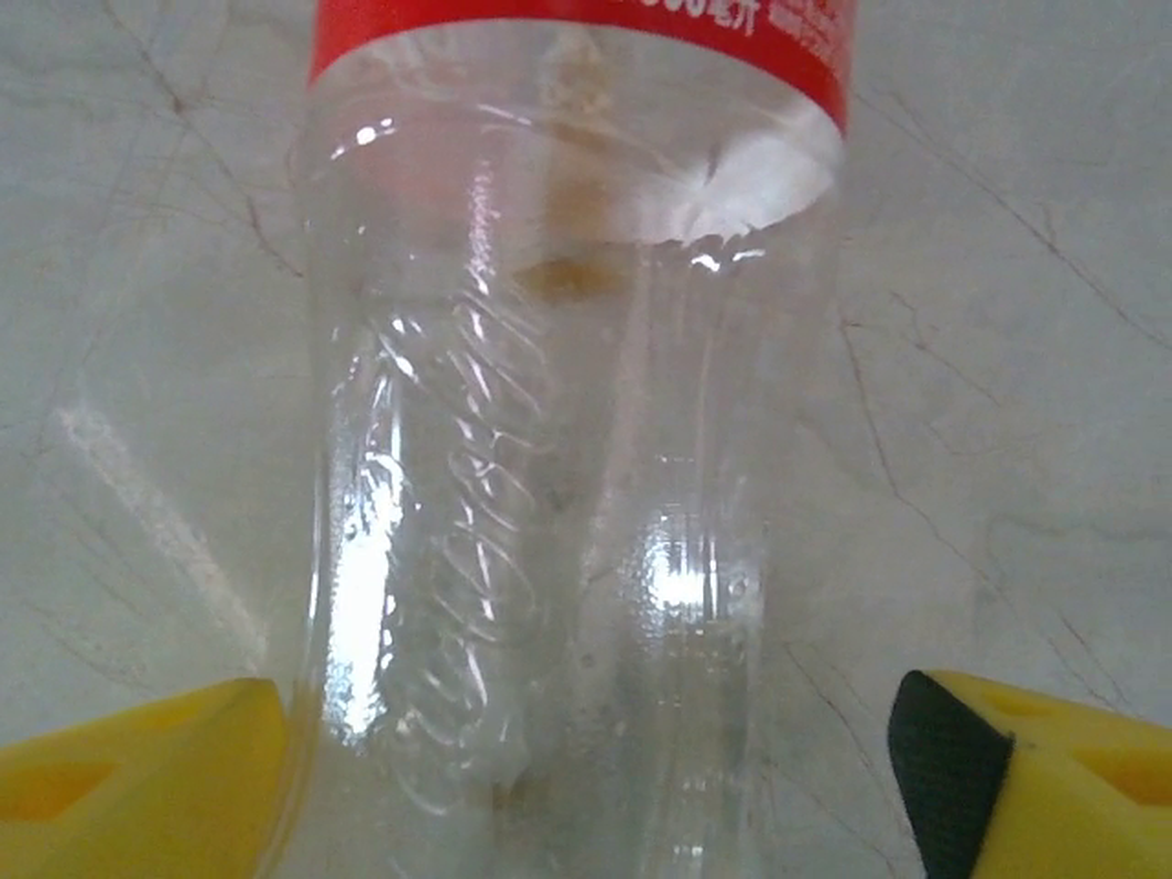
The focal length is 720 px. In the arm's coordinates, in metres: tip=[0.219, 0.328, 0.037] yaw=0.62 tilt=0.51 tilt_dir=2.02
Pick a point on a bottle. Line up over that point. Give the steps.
Bottle: pixel (605, 502)
Where the gripper would land: (578, 676)
Gap right in the image ≈ 0.005 m
Gap up in the image ≈ 0.026 m
Image right, in the arm's axes = (cos(yaw), sin(yaw)) = (cos(0.62), sin(0.62)) = (0.814, 0.581)
Image up, in the arm's axes = (-sin(yaw), cos(yaw)) = (-0.581, 0.814)
Move = gap right * image right + gap up * image up = 0.005 * (0.814, 0.581) + 0.026 * (-0.581, 0.814) = (-0.011, 0.024) m
Target = tip + move = (0.219, 0.328) + (-0.011, 0.024) = (0.208, 0.352) m
Length of the move = sqrt((-0.011)^2 + 0.024^2) = 0.026 m
Lined up to begin with (within 0.02 m)? 0.026 >= 0.02, so no
